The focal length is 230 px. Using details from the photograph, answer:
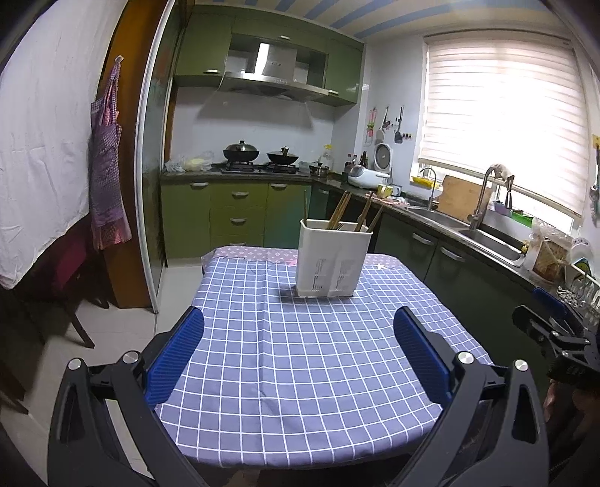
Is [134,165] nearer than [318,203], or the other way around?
[134,165]

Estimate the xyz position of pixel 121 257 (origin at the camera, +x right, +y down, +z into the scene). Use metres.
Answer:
(-1.063, 0.070, 1.092)

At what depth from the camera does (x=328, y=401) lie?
0.868 feet

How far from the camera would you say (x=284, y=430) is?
0.709ft

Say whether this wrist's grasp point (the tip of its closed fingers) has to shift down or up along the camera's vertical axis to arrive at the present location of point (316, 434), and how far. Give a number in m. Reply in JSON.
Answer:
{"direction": "down", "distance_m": 0.199}

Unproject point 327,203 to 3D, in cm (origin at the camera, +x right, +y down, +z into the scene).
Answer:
(23.2, -33.2, 179.8)

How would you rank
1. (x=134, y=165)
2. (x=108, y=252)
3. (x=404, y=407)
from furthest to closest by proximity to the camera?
(x=108, y=252), (x=134, y=165), (x=404, y=407)

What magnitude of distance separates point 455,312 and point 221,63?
2.31 meters

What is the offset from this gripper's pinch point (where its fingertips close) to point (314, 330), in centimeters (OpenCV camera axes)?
(3.1, 12.1, 27.3)

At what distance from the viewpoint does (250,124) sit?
2.06 m

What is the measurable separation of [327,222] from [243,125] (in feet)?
6.63

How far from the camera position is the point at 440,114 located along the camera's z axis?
52.71 inches

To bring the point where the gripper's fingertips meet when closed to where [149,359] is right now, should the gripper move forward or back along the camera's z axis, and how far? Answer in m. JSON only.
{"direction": "back", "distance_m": 0.066}

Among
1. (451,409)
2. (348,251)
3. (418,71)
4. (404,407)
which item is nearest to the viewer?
(451,409)

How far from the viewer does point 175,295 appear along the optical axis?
1.48 metres

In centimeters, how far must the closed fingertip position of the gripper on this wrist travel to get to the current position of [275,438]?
21.2

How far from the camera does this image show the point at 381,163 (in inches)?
72.03

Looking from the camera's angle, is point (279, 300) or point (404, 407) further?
point (279, 300)

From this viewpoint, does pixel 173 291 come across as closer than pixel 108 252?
No

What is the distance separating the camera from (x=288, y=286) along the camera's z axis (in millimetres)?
528

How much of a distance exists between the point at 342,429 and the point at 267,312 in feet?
0.86

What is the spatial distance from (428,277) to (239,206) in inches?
57.96

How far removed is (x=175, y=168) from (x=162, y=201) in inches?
13.05

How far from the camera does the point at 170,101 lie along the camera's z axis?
1505 millimetres

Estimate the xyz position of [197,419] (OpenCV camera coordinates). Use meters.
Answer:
(-0.126, 0.218, 0.207)

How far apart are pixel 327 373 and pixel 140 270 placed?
1324 millimetres

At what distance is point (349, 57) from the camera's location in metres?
1.72
